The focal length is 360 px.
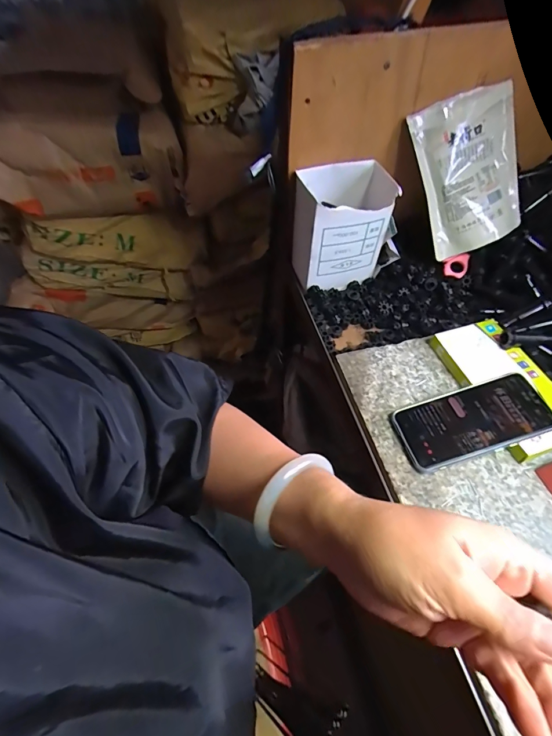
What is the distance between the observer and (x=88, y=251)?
0.962 m

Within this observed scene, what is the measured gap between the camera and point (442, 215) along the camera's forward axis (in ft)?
1.740

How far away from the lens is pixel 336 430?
0.792m

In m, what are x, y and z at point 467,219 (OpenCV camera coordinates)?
(0.280, -0.218, 0.529)

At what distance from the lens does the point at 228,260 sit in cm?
109.0

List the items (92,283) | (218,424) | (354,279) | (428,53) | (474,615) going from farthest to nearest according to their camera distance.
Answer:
1. (92,283)
2. (354,279)
3. (428,53)
4. (218,424)
5. (474,615)

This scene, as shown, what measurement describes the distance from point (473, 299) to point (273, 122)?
38.1cm

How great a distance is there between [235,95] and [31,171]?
0.488m

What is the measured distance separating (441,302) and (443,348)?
0.106 meters

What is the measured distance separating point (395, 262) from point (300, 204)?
0.573ft

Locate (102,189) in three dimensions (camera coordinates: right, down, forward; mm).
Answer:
(-409, -421, 849)

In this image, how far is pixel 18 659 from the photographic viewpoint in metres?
0.152

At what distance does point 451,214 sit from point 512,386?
0.900ft

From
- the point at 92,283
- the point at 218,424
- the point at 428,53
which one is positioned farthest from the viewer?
the point at 92,283

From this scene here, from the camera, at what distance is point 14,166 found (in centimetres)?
77.4

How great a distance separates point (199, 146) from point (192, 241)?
231mm

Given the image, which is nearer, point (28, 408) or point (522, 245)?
point (28, 408)

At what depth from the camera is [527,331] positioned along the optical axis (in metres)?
0.468

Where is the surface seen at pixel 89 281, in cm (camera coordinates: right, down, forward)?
(-56.6, -26.1, 109.1)

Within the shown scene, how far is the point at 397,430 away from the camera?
412mm

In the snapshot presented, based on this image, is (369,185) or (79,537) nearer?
(79,537)

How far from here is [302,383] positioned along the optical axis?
865mm

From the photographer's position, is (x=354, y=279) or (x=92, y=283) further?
(x=92, y=283)
